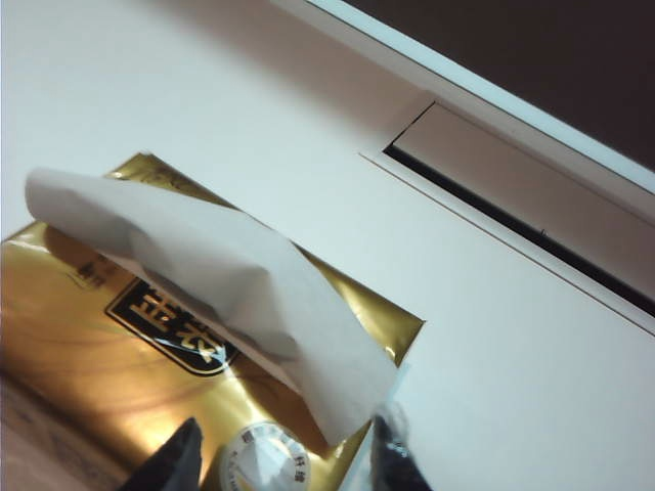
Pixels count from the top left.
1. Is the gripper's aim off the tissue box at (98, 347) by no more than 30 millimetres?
no
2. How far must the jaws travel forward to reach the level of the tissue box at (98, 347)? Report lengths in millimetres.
37 millimetres
